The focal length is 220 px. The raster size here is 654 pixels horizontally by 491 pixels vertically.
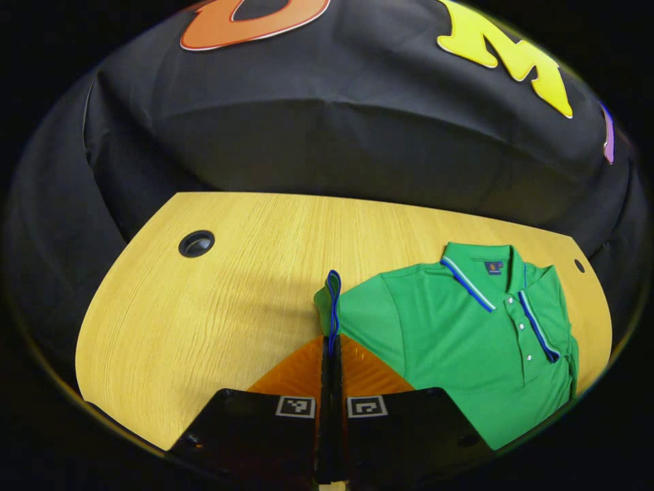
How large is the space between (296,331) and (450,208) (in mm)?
357

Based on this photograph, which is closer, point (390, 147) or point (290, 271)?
point (290, 271)

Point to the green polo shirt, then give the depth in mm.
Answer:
[481, 354], 154 mm

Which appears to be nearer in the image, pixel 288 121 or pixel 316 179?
pixel 288 121

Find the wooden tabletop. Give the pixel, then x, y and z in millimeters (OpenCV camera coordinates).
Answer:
(208,307), at (-122, 71, 193)

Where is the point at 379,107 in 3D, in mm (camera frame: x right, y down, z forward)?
(71, -221, 243)

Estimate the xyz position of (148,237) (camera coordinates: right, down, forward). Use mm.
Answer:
(-288, -17, 263)

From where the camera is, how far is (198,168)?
1.057ft

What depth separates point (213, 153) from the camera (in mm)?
302

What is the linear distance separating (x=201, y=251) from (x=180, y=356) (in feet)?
0.501

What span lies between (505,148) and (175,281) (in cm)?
54.8

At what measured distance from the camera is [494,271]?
24.1 cm

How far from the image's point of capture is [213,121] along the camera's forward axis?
258mm

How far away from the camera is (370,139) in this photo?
28.3 cm

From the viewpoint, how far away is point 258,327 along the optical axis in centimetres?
18.5

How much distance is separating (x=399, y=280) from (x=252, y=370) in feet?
0.602

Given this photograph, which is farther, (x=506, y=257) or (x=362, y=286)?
(x=506, y=257)

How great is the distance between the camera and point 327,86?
22.4 cm

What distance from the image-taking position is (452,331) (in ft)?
0.592
